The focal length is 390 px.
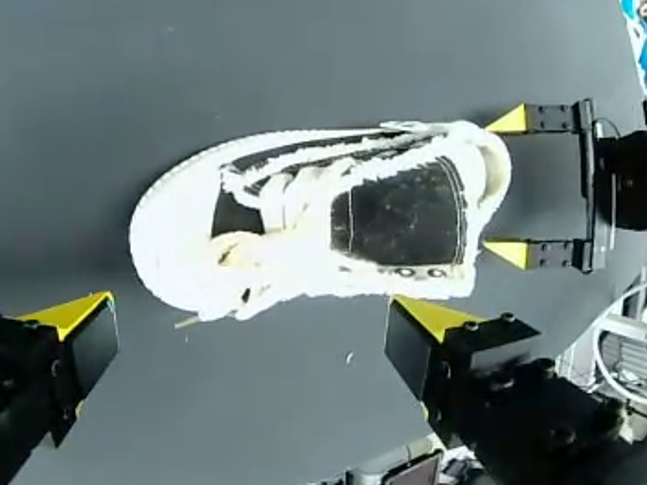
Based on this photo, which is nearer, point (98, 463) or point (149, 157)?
point (149, 157)

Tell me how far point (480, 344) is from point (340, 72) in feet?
0.759

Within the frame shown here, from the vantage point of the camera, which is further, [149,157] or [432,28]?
[432,28]

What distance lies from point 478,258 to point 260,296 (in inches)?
8.68

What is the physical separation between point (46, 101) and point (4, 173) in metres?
0.056

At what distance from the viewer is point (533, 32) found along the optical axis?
0.335 m

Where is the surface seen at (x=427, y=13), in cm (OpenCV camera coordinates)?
(9.6, -18.6, 28.0)

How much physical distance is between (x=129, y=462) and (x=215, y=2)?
0.356m

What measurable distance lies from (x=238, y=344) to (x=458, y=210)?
6.69 inches

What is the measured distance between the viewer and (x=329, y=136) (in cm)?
23.2

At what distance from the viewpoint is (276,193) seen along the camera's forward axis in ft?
0.586

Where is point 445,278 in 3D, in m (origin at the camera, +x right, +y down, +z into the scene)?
(0.063, 0.020, 0.193)

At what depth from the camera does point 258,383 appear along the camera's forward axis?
275 mm

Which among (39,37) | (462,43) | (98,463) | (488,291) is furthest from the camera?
(488,291)

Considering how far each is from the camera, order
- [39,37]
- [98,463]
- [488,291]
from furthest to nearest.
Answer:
[488,291]
[98,463]
[39,37]

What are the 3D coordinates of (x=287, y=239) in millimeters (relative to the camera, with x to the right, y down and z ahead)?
(-16, -1, 175)

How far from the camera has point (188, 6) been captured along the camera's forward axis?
21.1 cm

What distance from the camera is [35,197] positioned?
0.643 feet

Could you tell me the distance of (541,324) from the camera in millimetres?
398

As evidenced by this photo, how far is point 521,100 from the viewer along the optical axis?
33.4cm

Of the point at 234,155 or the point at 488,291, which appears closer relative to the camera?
the point at 234,155

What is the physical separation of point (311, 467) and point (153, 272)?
9.34 inches

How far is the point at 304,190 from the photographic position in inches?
6.96
